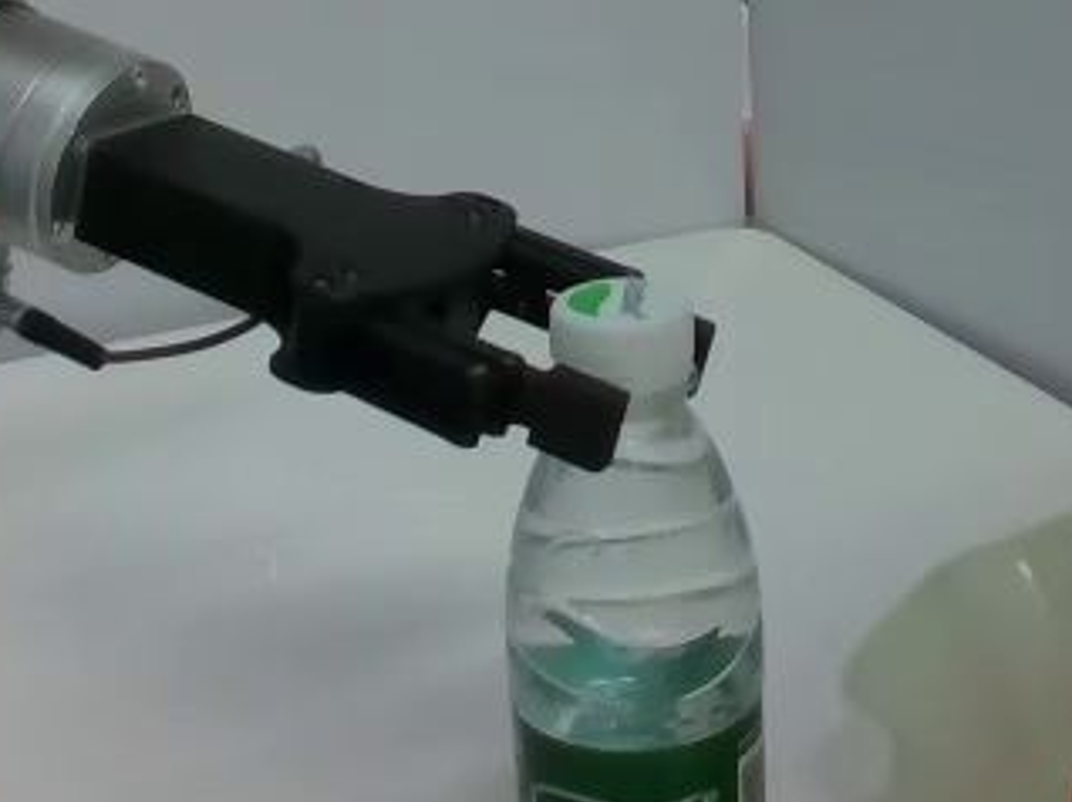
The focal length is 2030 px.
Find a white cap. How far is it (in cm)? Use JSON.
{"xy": [625, 331], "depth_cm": 43.9}
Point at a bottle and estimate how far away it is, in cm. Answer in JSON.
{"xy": [635, 567], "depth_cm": 44.8}
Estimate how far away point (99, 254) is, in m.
0.500
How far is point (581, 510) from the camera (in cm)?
45.0
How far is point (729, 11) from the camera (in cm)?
101.0
